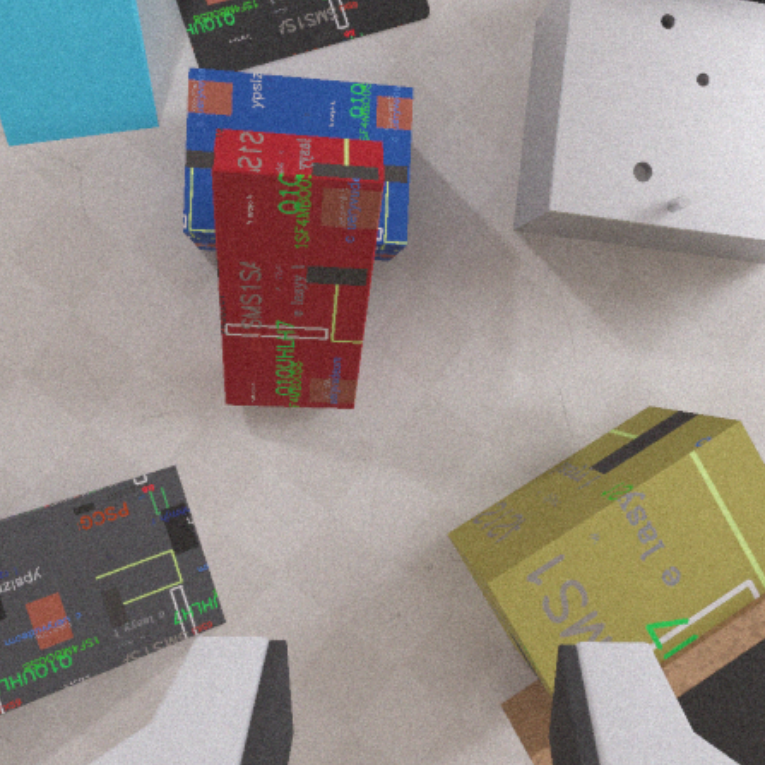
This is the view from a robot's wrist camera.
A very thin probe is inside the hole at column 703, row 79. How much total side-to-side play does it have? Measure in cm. 0.5
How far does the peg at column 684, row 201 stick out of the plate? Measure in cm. 0.9
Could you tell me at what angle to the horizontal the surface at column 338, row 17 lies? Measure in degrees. 0
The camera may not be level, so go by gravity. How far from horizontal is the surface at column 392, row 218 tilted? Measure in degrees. 0
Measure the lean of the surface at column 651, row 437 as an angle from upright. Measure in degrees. 0
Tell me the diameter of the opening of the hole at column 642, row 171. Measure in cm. 0.7
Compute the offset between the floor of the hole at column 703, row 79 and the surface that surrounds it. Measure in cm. 0.4
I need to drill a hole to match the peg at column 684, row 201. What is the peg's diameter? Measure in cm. 0.4
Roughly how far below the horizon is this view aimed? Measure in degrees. 84
